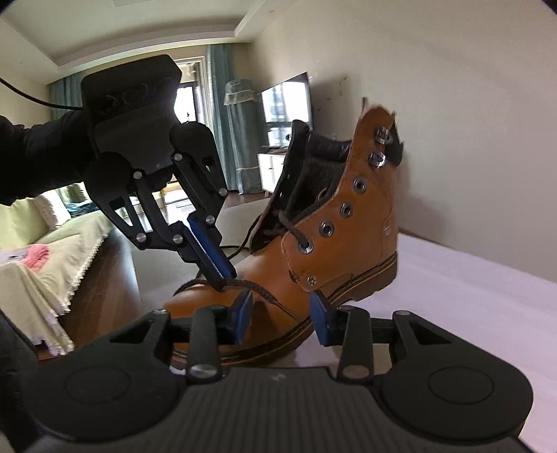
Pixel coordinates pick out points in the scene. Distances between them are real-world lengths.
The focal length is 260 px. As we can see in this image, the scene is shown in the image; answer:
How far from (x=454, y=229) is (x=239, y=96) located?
9.609ft

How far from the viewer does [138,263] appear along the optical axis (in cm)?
38.7

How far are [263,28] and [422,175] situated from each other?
2745 mm

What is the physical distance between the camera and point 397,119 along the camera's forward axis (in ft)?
4.93

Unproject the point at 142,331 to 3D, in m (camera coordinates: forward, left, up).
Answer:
(0.077, 0.048, -0.033)

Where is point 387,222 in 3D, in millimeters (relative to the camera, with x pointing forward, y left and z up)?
(203, -90, 12)

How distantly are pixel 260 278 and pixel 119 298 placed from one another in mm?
1706

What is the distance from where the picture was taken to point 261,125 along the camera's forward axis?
3218mm

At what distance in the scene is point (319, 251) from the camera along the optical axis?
0.18 meters

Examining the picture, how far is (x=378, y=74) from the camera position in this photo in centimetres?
148.6

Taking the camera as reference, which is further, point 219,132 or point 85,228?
point 219,132

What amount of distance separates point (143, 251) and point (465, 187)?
1563 mm

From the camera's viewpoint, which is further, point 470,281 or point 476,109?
point 476,109

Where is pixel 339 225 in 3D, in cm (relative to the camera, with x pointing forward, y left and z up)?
(17.6, -4.2, 0.8)

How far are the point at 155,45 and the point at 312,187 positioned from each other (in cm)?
361.0

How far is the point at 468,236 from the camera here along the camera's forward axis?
1.26 metres

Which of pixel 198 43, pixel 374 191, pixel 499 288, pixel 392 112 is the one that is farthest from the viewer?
pixel 198 43

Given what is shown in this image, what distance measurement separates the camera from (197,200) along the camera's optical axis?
209 millimetres

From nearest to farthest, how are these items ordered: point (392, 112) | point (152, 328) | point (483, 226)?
point (152, 328), point (483, 226), point (392, 112)

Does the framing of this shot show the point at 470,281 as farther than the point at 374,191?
Yes

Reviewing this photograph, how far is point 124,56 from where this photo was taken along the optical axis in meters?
2.40

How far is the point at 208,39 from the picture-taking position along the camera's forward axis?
2652 mm

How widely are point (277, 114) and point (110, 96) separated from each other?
9.363 ft
